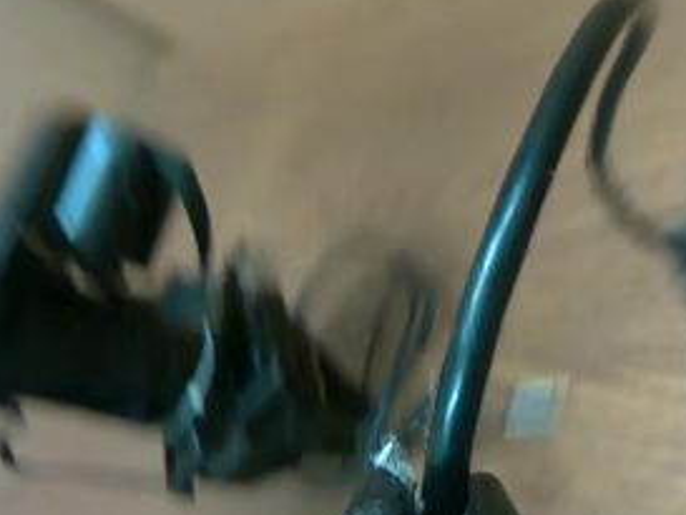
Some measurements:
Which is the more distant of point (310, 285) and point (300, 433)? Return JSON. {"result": "point (310, 285)"}
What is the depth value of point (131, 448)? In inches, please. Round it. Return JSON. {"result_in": 29}
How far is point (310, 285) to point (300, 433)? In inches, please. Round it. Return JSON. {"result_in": 8}
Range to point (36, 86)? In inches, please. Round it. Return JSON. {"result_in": 39}
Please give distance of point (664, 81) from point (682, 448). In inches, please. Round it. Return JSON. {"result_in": 8}
